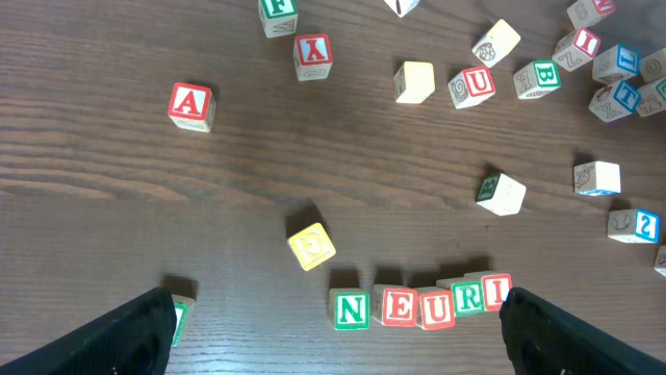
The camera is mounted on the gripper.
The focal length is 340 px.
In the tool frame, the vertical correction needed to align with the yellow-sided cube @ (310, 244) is 9.2 cm down.
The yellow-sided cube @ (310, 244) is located 18.5 cm from the end effector's fingertips.
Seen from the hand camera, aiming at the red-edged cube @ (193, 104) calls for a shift up.
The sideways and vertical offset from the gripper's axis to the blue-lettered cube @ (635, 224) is 30.9 cm right and 11.3 cm down.
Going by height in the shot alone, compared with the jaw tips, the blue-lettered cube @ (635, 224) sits higher.
